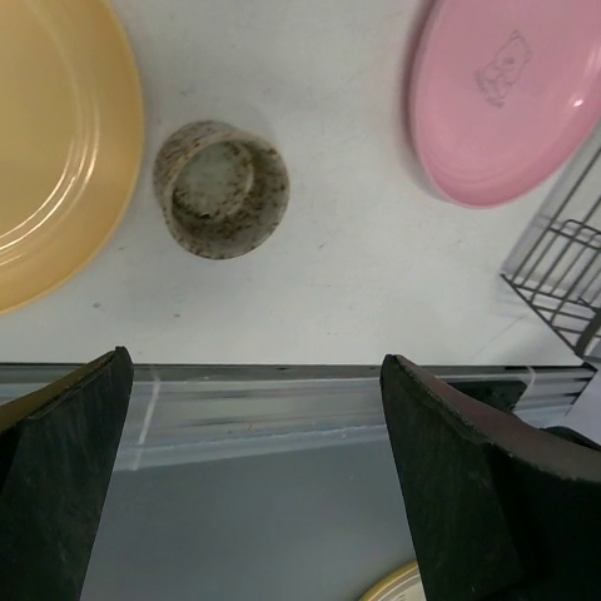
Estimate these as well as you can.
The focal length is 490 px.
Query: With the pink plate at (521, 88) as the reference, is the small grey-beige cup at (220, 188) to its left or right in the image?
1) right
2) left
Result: 2
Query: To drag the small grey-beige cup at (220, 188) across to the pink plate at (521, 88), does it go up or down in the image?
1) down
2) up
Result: 2
